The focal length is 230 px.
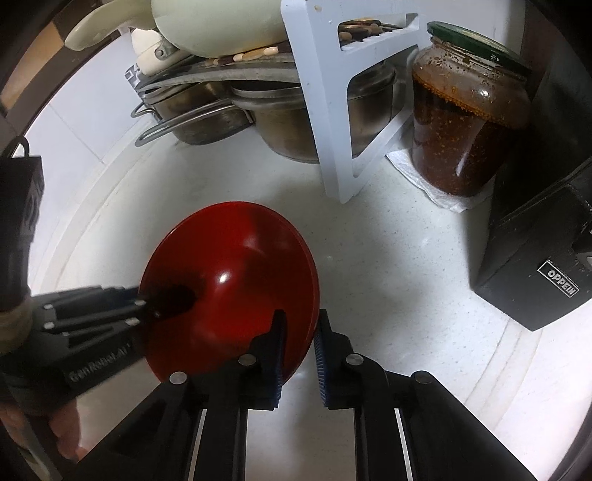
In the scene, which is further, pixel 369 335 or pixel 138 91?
pixel 138 91

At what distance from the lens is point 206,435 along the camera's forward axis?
1.64 inches

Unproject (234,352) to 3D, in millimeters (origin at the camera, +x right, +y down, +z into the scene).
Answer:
(-46, 70, 148)

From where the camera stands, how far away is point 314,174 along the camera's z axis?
0.21 metres

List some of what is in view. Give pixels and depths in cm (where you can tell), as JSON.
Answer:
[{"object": "round red glossy plate", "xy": [229, 289], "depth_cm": 16.0}, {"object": "white plastic rack", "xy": [325, 111], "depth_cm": 9.8}, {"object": "pale cream vessel", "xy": [214, 26]}, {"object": "white label", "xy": [560, 279]}, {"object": "white speckled stone counter", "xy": [388, 296], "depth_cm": 15.2}, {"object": "green lid", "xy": [478, 45]}]

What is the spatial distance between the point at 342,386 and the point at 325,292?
9.9 centimetres

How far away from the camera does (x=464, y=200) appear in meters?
0.16

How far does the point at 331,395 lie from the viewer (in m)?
0.06

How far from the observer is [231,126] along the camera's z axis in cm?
25.9

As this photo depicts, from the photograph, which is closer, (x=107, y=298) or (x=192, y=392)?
(x=192, y=392)

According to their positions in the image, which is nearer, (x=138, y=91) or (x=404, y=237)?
(x=404, y=237)

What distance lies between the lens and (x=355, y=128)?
174 millimetres

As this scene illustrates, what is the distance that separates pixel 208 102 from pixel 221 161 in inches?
3.09

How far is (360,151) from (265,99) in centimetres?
10.5

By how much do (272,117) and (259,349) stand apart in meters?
0.18

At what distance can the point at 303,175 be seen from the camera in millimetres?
213

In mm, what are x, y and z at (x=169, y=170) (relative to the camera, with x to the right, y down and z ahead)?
(-189, -122, 277)

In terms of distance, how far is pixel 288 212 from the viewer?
199 mm
